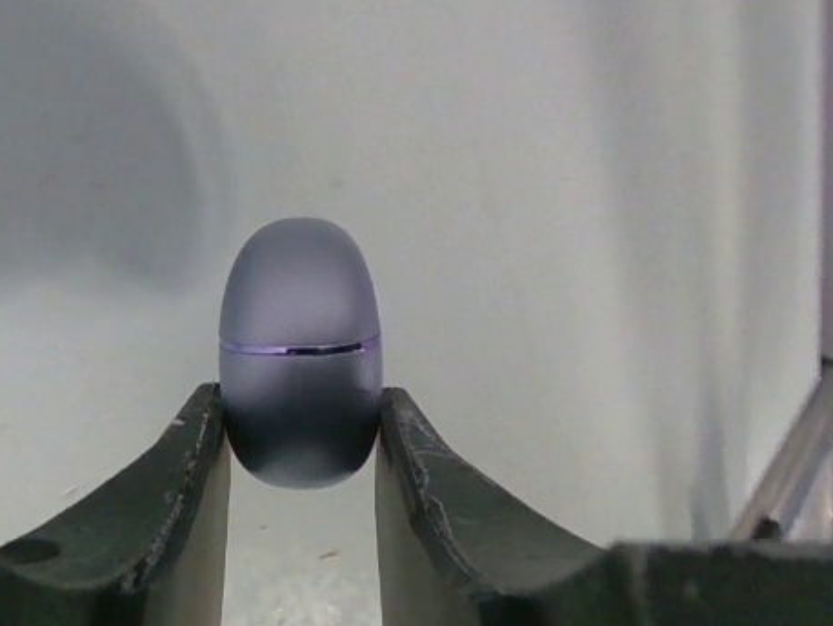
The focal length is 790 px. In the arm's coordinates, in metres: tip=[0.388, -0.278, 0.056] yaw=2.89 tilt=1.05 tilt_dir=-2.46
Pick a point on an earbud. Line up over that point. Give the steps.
Earbud: pixel (299, 301)
Spot straight below the gripper: (168, 375)
Gap right in the image: about -0.019 m (measured parallel to the ground, though from here the point appears right of the landing spot)
Gap up in the image: about 0.023 m
Image right, in the arm's axes = (cos(yaw), sin(yaw)) = (cos(2.89), sin(2.89)) = (-0.969, 0.249)
Image up, in the arm's axes = (-sin(yaw), cos(yaw)) = (-0.249, -0.969)
Move = gap right * image right + gap up * image up = -0.019 * (-0.969, 0.249) + 0.023 * (-0.249, -0.969) = (0.013, -0.027) m
Target = tip + move = (0.388, -0.278) + (0.013, -0.027) = (0.401, -0.305) m
Distance to move = sqrt(0.013^2 + (-0.027)^2) = 0.030 m
Already lined up (within 0.02 m)? 0.030 >= 0.02, so no
